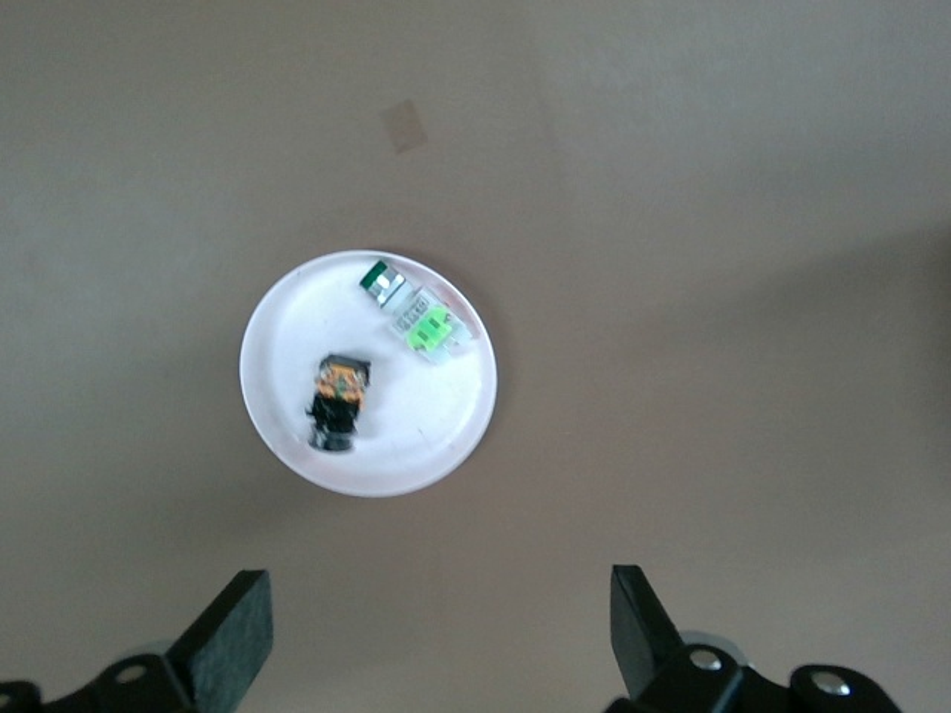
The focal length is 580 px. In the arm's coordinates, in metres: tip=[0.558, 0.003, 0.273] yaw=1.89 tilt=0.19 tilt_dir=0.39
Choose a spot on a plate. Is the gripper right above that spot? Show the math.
Plate: at (424, 419)
Going straight down, the gripper lands at: (460, 347)
Error right in the picture ≈ -0.029 m
Error up in the picture ≈ -0.057 m
Picture right, in the arm's axes = (cos(yaw), sin(yaw)) = (cos(1.89), sin(1.89)) = (-0.314, 0.949)
Picture up, in the arm's axes = (-sin(yaw), cos(yaw)) = (-0.949, -0.314)
Move = error right * picture right + error up * picture up = -0.029 * (-0.314, 0.949) + (-0.057) * (-0.949, -0.314) = (0.063, -0.010) m
Target = tip + move = (0.558, 0.003) + (0.063, -0.010) = (0.621, -0.007) m
Distance to move = sqrt(0.063^2 + (-0.010)^2) = 0.064 m
Lined up (within 0.02 m)? 0.064 >= 0.02, so no
